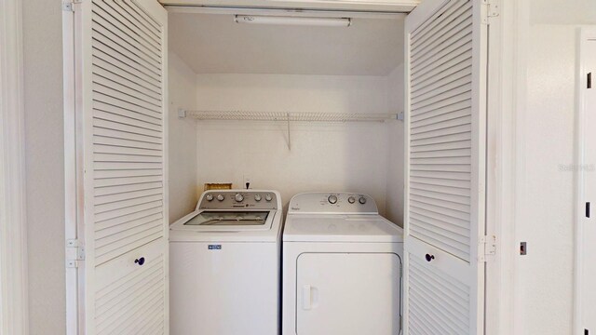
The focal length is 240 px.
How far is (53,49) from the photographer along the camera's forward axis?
1.08 meters

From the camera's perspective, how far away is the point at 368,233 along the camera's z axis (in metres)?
1.62

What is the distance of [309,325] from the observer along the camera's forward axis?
5.12 ft

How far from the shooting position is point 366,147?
254 centimetres

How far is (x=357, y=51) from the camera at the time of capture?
1.96 m

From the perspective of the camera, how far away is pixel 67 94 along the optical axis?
2.77 feet

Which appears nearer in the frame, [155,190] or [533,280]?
[155,190]

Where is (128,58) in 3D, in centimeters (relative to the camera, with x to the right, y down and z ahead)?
(-77, -50, 109)

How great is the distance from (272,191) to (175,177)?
852 millimetres

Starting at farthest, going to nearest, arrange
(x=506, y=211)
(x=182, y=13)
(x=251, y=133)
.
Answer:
1. (x=251, y=133)
2. (x=182, y=13)
3. (x=506, y=211)

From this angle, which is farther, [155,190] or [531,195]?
[531,195]

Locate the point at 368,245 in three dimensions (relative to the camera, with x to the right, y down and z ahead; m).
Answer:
(0.45, 0.50, 1.55)

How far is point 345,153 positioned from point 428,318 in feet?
5.28

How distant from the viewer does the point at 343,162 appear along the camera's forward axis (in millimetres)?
2539

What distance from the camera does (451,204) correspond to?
107 centimetres

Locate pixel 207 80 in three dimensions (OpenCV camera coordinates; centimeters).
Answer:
(-93, -90, 248)

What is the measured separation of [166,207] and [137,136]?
1.47 feet

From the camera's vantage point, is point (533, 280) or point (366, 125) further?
point (366, 125)

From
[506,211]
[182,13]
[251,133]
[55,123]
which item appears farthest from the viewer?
[251,133]

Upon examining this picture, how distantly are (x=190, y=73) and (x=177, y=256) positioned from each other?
1.70 m

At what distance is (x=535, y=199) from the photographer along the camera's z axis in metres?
1.67

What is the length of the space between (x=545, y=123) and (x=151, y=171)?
8.33 ft

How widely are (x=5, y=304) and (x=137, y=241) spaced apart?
1.49ft
